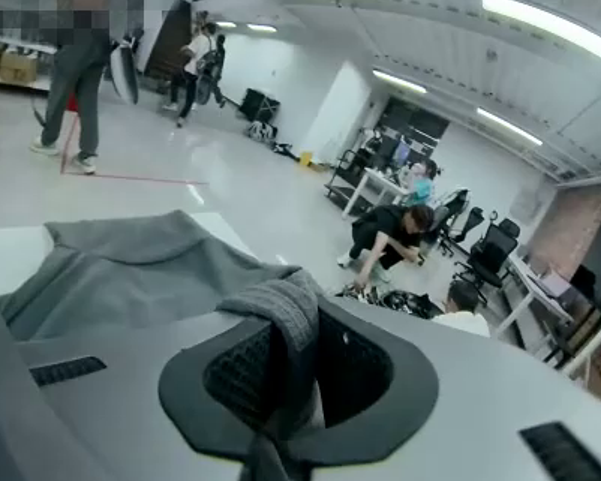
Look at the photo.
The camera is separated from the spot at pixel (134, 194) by 4.8 ft.
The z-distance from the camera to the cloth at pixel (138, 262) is 0.8 ft.
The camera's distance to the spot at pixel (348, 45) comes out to 10.8 ft.
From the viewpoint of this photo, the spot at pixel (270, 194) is 8.6 ft away.
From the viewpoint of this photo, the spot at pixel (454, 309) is 3.7 ft away.
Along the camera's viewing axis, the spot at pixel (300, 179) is 12.1 ft out.
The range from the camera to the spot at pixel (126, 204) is 4.4 ft.
